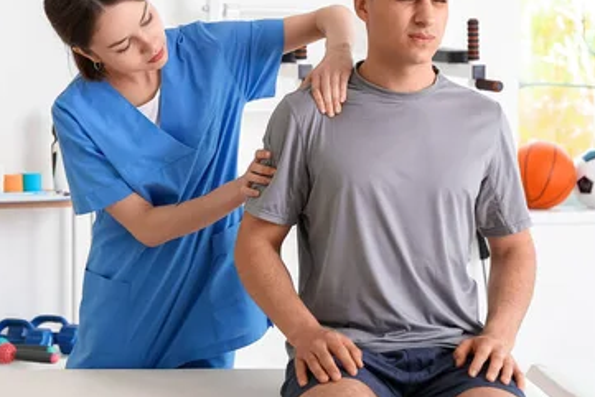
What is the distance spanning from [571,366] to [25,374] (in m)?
0.90

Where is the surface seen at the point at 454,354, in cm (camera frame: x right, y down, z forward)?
(21, 21, 175)

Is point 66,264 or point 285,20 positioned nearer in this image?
point 285,20

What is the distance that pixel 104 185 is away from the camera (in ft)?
6.36

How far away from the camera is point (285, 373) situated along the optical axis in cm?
190

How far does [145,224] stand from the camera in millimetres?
1913

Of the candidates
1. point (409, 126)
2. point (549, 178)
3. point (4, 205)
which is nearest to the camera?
point (409, 126)

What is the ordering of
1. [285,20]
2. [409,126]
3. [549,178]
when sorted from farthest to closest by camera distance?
[549,178]
[285,20]
[409,126]

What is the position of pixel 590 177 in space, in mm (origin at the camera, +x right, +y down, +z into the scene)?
(889, -65, 3858)

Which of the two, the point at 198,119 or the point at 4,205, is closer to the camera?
the point at 198,119

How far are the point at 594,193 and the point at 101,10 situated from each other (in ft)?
7.76

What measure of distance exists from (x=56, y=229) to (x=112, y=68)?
5.22ft

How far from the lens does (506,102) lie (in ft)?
12.8

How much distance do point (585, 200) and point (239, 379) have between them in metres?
2.18

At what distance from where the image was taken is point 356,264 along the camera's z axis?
5.88 ft

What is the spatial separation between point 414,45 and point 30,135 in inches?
72.9

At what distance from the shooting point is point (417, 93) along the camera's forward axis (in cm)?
182

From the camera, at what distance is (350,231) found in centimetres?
179

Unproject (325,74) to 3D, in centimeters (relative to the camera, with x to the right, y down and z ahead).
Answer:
(4, -18, 183)

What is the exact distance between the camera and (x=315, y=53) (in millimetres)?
3747

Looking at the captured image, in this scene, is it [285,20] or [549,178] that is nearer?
[285,20]

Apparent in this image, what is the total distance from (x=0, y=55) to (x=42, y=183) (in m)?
0.36

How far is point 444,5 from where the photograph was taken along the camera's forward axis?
179 cm
